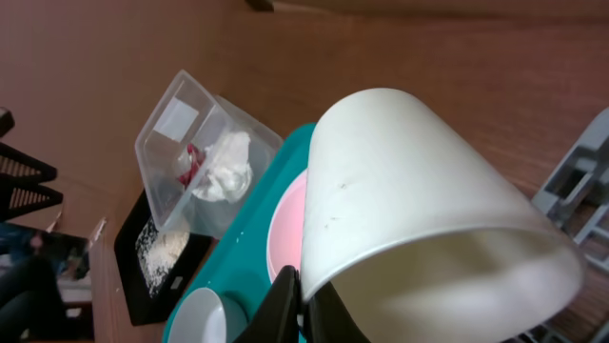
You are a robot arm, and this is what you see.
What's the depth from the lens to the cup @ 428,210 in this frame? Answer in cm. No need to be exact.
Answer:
About 7cm from the camera.
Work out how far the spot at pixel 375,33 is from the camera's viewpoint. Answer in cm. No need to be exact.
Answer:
About 44cm from the camera.
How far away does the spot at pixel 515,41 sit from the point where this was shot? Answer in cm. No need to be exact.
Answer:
Looks like 30cm.
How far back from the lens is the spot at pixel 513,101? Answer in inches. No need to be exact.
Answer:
About 11in from the camera.
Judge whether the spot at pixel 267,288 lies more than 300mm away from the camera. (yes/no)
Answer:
yes
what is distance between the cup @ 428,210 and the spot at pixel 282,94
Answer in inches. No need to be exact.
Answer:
It comes to 19in.
